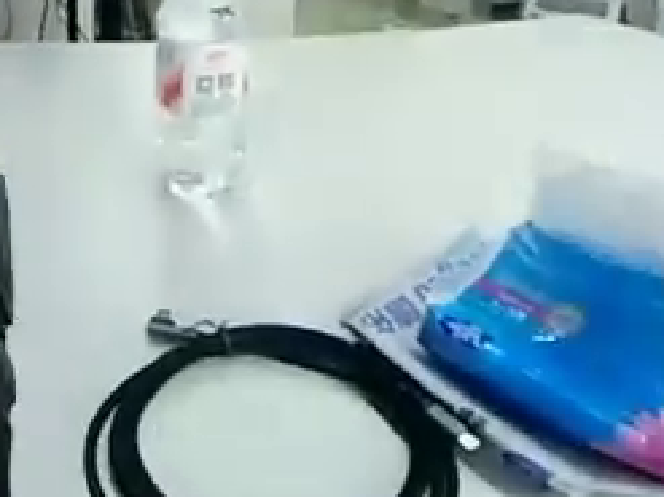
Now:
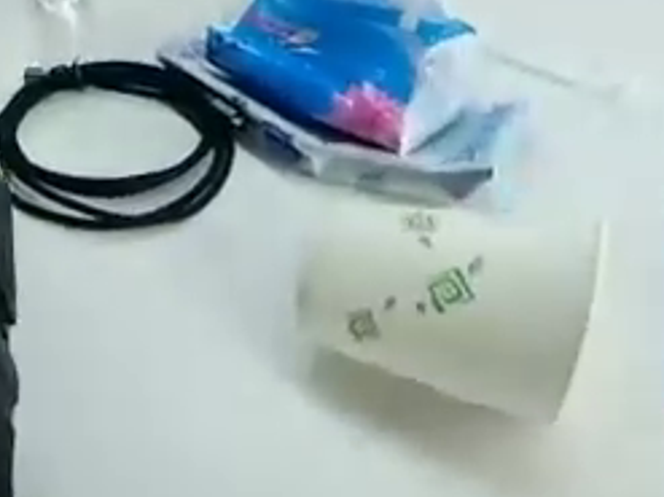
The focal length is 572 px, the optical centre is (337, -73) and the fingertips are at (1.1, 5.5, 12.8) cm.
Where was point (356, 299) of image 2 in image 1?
out of view
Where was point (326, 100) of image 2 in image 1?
[602, 428]
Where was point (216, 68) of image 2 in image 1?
[436, 362]
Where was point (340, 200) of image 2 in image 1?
out of view
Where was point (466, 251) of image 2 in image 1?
out of view
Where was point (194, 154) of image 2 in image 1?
out of view
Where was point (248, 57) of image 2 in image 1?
[488, 360]
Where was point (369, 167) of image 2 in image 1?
out of view
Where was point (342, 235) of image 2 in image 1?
out of view
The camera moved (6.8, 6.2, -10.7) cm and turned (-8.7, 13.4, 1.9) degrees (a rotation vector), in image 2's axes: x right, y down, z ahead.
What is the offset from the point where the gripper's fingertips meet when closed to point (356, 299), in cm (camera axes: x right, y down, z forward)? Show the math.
In image 1: out of view, so can't triangulate
Estimated depth: about 13.3 cm
Right of the camera: about 0.5 cm
Down from the camera: about 10.2 cm
Offset = (right, down, depth) - fingertips = (0.5, 10.2, 13.3) - (1.1, 5.5, 12.8) = (-0.6, 4.7, 0.5) cm
If I closed now, would that point be between the fingertips? no
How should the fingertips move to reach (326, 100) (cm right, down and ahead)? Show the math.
In image 1: (602, 428)
Lens distortion: too large to triangulate
Estimated depth: about 26.9 cm
Right of the camera: about -0.5 cm
Down from the camera: about 8.4 cm
Offset = (right, down, depth) - fingertips = (-0.5, 8.4, 26.9) - (1.1, 5.5, 12.8) = (-1.6, 2.9, 14.1) cm
If I closed now, would that point be between the fingertips? no
